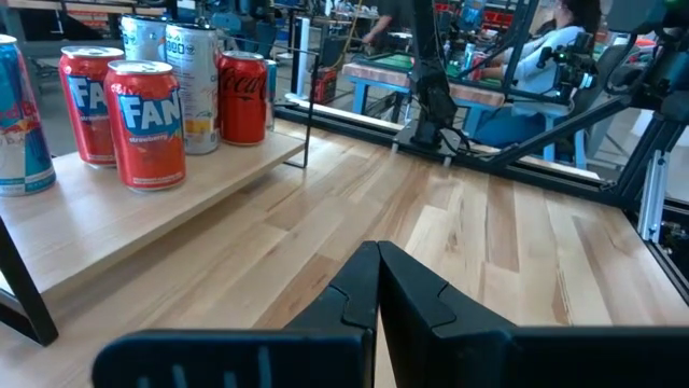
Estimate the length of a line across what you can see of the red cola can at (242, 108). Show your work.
True span: about 12.1 cm
Edges: (242, 52), (242, 144)
Apparent span = 144 - 52 = 92 px
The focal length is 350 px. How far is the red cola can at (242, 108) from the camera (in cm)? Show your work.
Depth = focal length * true span / apparent span = 350 * 12.1 / 92 = 46.0 cm
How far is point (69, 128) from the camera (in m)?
2.677
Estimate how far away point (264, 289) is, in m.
0.326
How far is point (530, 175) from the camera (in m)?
0.654
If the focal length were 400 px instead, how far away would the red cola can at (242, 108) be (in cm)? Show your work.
Depth = focal length * true span / apparent span = 400 * 12.1 / 92 = 52.6 cm
